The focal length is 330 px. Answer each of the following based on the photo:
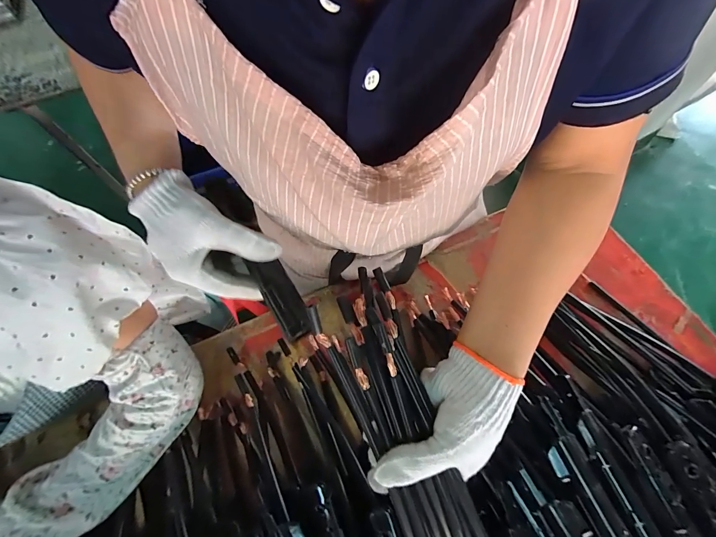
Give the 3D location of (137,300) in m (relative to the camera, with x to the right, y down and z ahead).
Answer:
(-0.219, 0.032, 0.324)

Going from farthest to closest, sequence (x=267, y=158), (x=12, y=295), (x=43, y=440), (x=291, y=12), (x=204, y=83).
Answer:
(x=43, y=440) > (x=12, y=295) > (x=267, y=158) > (x=204, y=83) > (x=291, y=12)

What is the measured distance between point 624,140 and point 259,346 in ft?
1.589

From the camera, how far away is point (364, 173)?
8.07 inches

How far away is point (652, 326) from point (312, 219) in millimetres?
522

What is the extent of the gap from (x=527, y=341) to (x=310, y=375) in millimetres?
293

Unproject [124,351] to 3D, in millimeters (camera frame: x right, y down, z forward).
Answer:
(-237, 84, 331)

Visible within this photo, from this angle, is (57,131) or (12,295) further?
(57,131)

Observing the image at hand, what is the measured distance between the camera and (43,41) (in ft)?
2.719

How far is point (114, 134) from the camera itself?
0.295 metres

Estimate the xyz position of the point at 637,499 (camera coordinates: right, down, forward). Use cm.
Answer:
(28.0, 23.1, 32.6)

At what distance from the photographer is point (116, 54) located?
0.287 m

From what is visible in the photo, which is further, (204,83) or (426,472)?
(426,472)

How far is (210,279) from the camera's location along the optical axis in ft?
0.971

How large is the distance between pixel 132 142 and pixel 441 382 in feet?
1.159

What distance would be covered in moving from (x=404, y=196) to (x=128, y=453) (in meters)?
0.405

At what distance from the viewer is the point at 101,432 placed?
0.357 metres

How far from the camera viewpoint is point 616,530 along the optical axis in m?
0.314

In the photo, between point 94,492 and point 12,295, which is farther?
point 94,492

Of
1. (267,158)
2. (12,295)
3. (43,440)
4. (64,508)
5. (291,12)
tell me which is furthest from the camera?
(43,440)

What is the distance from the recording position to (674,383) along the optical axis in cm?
40.0

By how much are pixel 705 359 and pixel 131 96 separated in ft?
2.511

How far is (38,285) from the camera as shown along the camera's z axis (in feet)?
0.831
